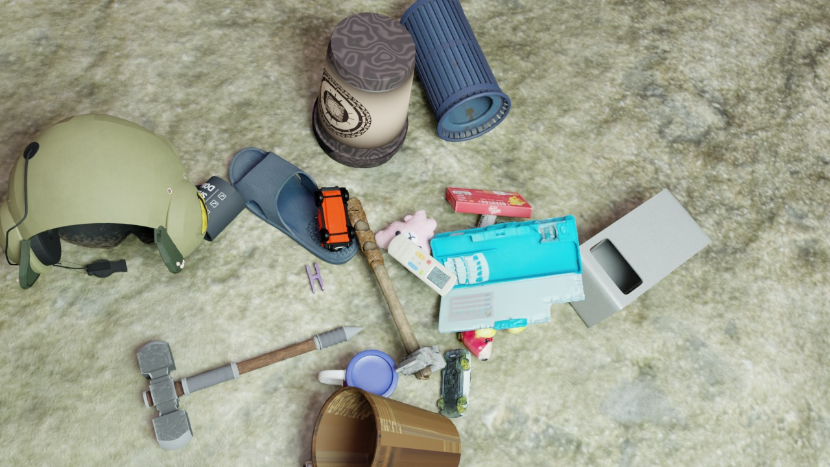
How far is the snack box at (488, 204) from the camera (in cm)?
102.9
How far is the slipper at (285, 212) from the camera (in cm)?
96.2
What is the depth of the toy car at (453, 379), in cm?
91.0
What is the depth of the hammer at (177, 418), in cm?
87.6
